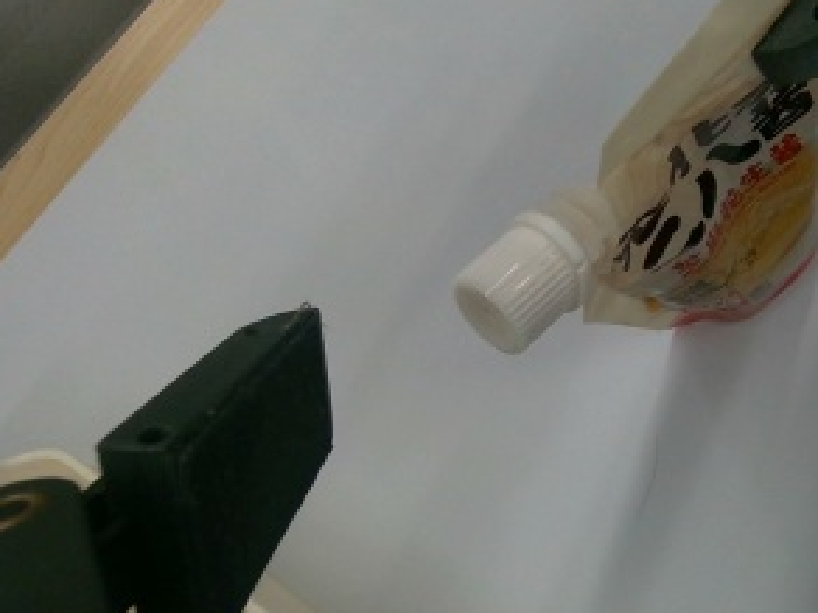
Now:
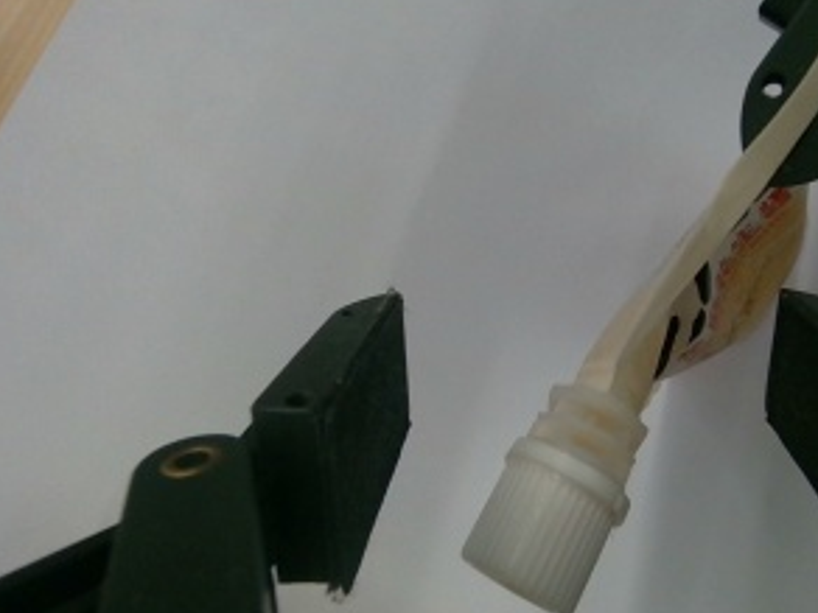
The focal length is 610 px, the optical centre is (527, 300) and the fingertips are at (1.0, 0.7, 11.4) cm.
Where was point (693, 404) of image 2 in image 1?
[701, 370]
